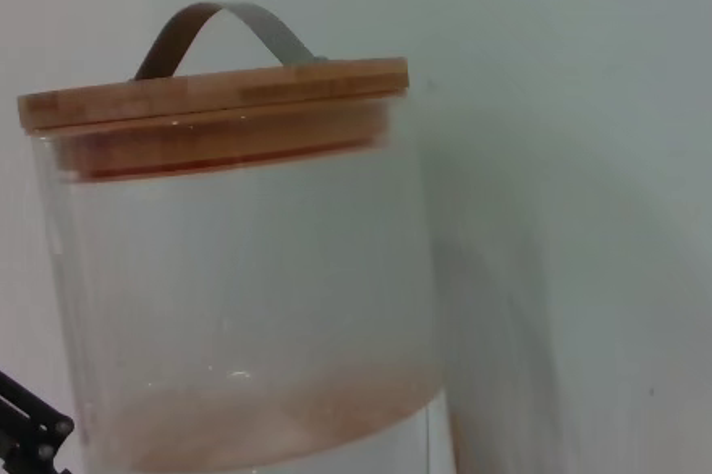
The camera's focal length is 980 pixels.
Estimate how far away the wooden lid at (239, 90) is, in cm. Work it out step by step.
Physical span ≈ 14.3 cm
Opposite edges: (19, 117), (407, 71)
Span in pixels = √((407 − 19)² + (117 − 71)²) = 391 px
Depth = focal length × physical span / span in pixels = 980 × 14.3 / 391 = 35.8 cm
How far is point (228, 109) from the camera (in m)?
0.339
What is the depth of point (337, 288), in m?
0.377
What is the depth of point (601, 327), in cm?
45.5
